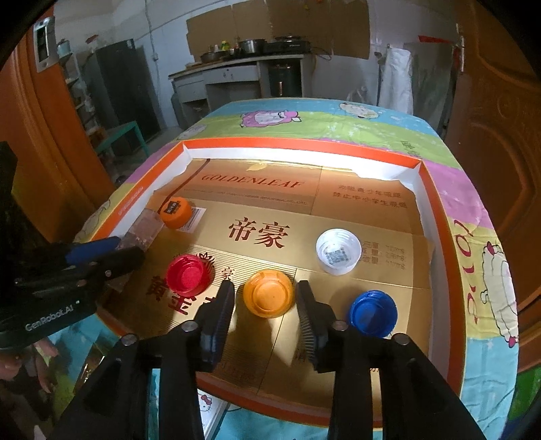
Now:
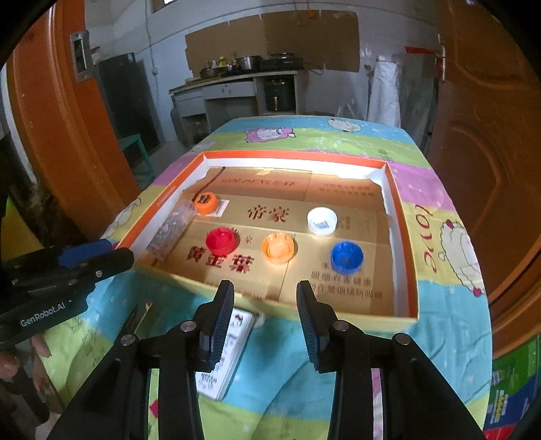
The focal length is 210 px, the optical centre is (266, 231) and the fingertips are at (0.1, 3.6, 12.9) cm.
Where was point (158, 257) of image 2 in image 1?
[114, 287]
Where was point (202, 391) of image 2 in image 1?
out of view
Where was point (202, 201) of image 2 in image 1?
[169, 210]
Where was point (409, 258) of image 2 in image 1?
[459, 310]
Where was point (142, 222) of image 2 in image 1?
[101, 234]
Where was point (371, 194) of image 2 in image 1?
[403, 205]
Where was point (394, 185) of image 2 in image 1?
[436, 193]
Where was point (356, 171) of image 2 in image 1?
[381, 169]
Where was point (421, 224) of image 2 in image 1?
[462, 251]
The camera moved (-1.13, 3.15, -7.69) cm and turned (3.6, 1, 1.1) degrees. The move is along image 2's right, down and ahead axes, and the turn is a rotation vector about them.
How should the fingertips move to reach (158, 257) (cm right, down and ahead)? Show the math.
Same point in image 1: (114, 287)
Lens distortion: too large to triangulate
Depth ≈ 21.3 cm
Right of the camera ≈ -12.3 cm
Down from the camera ≈ 2.9 cm
Offset = (right, down, depth) − fingertips = (-12.3, 2.9, 21.3) − (0.1, 3.6, 12.9) = (-12.4, -0.7, 8.4) cm
Between the fingers? no
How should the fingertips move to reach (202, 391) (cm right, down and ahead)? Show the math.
Same point in image 1: out of view, so can't triangulate
Depth ≈ 11.4 cm
Right of the camera ≈ -4.6 cm
Down from the camera ≈ 11.6 cm
Offset = (right, down, depth) − fingertips = (-4.6, 11.6, 11.4) − (0.1, 3.6, 12.9) = (-4.7, 8.0, -1.5) cm
Between the fingers? no
